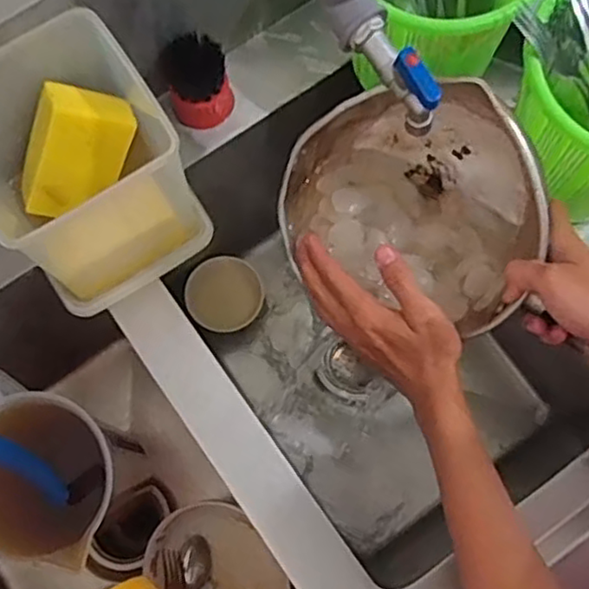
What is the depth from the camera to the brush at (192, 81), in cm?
57.8
